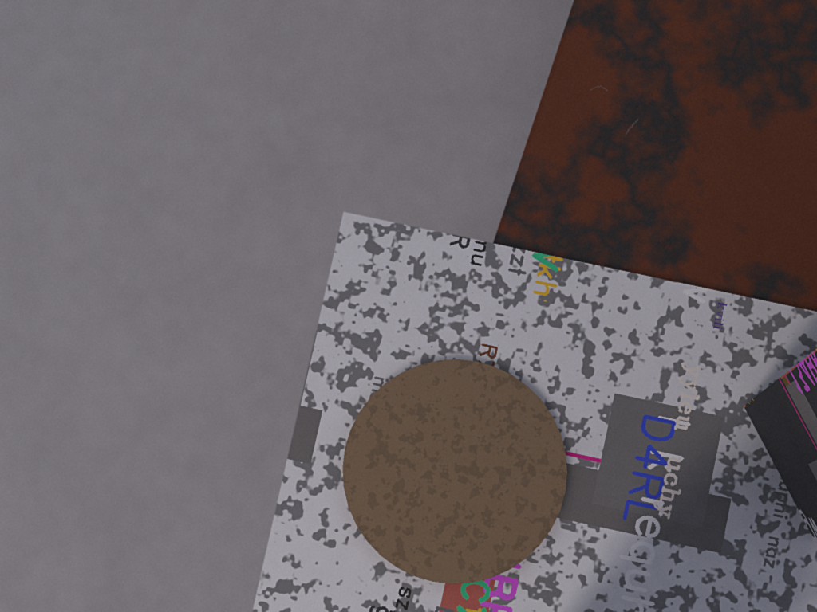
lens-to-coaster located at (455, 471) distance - 32 inches
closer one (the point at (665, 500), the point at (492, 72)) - the point at (665, 500)
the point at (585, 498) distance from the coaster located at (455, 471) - 2 inches
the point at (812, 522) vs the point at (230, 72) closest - the point at (812, 522)
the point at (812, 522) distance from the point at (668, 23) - 8 inches
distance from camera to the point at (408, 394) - 33 inches
